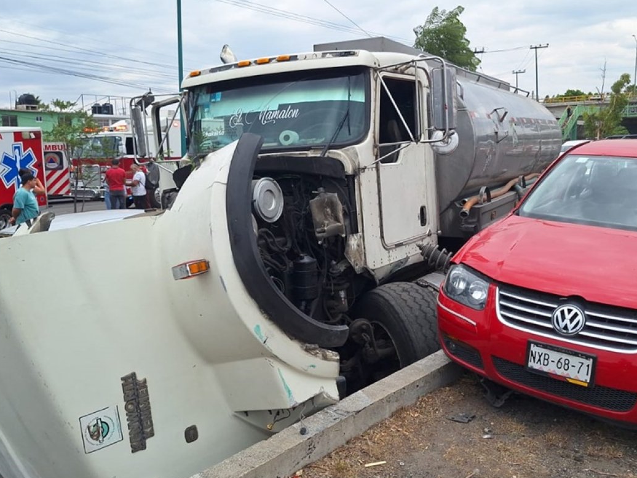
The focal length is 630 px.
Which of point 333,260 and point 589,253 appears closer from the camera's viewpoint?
point 589,253

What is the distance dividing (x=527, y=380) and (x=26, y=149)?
14710 millimetres

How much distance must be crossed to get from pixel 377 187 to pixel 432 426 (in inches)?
79.2

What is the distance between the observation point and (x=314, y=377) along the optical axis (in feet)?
12.2

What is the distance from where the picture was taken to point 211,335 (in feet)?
10.9

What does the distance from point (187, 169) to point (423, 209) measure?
2.17 meters

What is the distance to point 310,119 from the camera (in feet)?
16.5

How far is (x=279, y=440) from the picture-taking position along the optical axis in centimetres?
329

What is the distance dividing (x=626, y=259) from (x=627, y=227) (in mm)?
582

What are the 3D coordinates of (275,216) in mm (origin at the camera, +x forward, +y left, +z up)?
(3802, 258, 137)

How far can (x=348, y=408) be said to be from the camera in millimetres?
3650

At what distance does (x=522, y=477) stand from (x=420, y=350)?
1.53 meters

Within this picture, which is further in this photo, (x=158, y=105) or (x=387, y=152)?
(x=158, y=105)

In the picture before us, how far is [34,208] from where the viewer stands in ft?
30.9

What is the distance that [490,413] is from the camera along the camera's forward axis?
3.87 metres

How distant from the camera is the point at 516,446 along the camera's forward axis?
3.49 m

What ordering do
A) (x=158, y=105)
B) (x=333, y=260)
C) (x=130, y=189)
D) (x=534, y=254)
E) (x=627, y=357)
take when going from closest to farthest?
(x=627, y=357), (x=534, y=254), (x=333, y=260), (x=158, y=105), (x=130, y=189)

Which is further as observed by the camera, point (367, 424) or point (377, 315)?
point (377, 315)

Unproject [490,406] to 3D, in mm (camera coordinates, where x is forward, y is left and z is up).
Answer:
(3952, -1092, -1063)

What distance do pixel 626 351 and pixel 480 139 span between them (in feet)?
12.2

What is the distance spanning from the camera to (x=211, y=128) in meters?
5.60

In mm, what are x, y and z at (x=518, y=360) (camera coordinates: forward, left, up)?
(3577, -1147, -694)

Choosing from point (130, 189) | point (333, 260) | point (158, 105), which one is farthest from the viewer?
point (130, 189)
